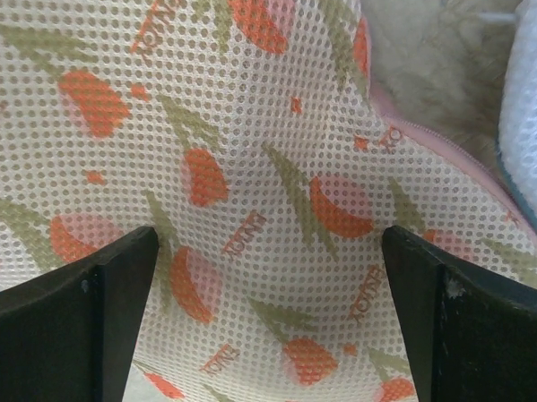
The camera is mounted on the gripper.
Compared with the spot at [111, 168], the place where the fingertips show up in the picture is lower.
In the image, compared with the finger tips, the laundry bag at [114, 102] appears higher.
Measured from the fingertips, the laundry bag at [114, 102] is 7.2 centimetres away.
